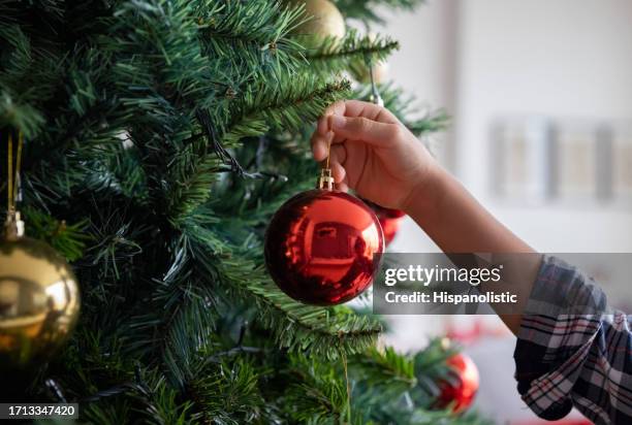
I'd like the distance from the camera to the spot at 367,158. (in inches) 39.2
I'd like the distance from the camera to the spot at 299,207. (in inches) 31.8
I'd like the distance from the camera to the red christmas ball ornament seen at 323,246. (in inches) 31.3
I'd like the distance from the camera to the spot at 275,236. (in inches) 31.9
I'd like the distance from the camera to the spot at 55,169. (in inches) 29.6
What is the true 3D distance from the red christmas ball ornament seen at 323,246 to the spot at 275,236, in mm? 41
